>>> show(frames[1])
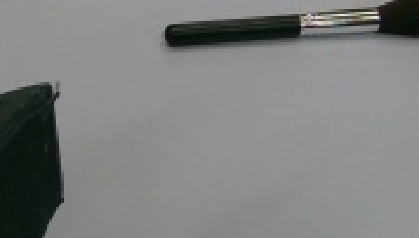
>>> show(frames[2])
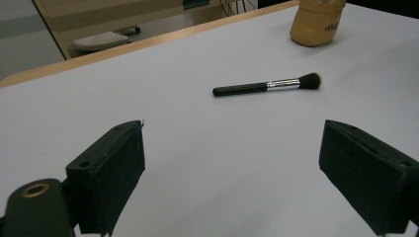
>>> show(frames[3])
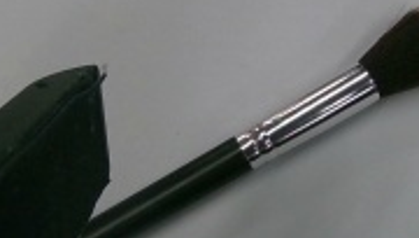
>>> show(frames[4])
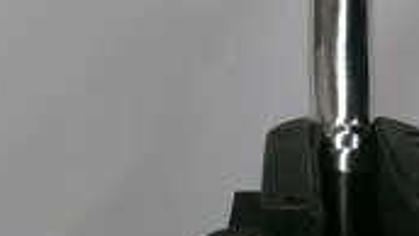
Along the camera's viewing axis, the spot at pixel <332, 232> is 8.4 cm out.
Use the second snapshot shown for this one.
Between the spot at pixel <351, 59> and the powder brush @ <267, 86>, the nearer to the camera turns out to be the powder brush @ <267, 86>.
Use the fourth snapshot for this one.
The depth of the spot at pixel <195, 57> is 20.3 cm.
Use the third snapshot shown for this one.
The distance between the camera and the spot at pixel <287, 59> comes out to 17.4 cm.
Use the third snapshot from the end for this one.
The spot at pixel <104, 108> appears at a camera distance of 28.8 cm.
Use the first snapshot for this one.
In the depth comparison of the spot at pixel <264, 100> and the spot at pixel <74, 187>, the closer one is the spot at pixel <74, 187>.
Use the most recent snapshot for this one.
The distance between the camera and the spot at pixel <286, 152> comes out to 8.4 cm.
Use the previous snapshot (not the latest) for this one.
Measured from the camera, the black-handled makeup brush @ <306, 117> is 15.7 cm away.
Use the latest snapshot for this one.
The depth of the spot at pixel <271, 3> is 20.4 cm.
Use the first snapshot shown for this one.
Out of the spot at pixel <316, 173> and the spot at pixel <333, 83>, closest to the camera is the spot at pixel <316, 173>.
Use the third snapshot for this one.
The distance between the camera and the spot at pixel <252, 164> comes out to 15.9 cm.
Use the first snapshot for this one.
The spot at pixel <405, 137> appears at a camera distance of 23.9 cm.
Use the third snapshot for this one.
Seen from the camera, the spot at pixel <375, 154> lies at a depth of 15.6 cm.
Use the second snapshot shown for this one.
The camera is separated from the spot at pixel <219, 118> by 26.3 cm.
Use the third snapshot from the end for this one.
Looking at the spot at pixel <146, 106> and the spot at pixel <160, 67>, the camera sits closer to the spot at pixel <146, 106>.
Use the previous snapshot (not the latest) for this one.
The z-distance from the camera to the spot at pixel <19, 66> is 20.1 cm.
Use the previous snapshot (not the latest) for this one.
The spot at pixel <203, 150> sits 17.1 cm from the camera.
